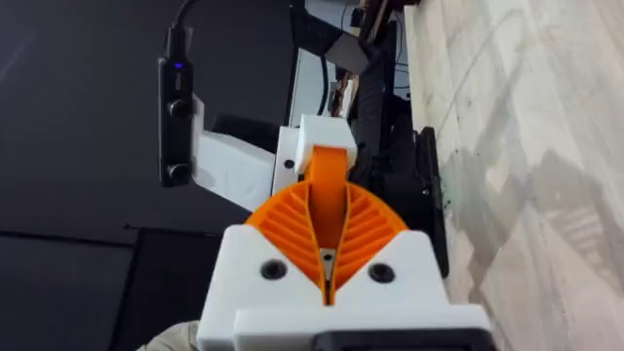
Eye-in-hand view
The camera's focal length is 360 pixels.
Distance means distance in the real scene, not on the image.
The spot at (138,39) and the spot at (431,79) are 2.74 m apart.
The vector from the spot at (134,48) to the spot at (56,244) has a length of 1.45 m.
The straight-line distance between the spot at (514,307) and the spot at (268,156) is 0.24 m.
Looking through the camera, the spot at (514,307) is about 0.28 m away.
